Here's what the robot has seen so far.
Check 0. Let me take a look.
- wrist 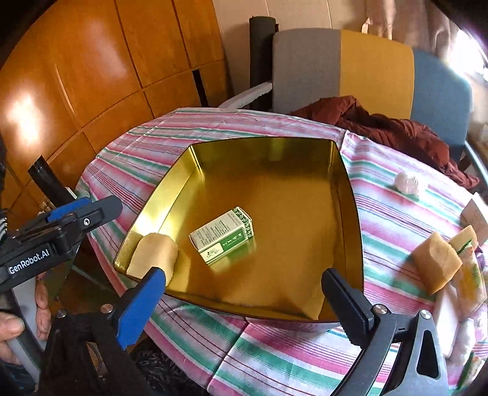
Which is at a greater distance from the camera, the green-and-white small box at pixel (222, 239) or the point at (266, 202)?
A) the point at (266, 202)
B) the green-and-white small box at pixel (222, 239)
A
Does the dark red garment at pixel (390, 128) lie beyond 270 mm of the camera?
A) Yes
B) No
A
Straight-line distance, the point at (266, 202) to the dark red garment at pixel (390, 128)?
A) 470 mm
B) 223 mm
A
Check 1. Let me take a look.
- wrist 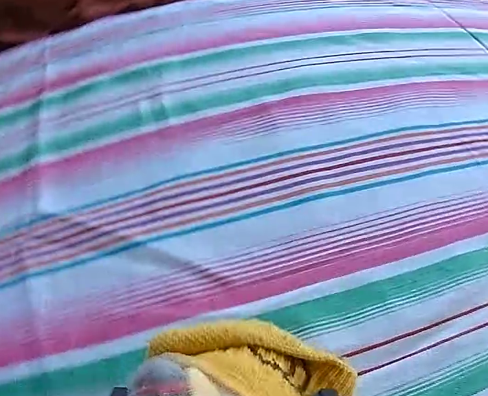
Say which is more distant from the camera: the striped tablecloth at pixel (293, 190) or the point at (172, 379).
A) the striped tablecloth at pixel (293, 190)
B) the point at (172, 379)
A
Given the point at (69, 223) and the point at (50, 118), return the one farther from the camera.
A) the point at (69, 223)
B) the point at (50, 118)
B
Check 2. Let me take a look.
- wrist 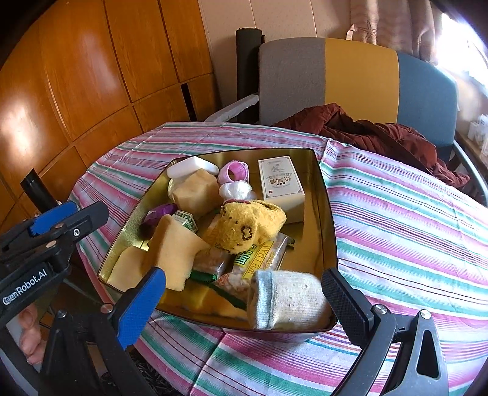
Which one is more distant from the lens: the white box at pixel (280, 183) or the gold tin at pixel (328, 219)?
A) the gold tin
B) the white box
B
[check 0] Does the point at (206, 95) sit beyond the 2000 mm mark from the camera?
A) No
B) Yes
A
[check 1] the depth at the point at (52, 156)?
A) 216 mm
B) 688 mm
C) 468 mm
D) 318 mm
A
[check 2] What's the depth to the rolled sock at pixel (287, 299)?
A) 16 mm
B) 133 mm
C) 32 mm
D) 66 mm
B
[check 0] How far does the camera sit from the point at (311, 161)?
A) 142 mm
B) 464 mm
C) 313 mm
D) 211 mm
C
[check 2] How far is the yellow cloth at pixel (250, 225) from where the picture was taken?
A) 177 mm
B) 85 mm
A
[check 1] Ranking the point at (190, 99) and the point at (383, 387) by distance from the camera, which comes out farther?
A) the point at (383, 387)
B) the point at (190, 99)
B
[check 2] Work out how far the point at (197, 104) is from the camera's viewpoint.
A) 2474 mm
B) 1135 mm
B
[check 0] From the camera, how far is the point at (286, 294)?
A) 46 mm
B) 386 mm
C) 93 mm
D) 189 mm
D
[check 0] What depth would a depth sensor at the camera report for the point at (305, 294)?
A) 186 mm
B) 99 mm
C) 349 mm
A
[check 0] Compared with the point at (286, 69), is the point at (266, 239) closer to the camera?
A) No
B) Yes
B
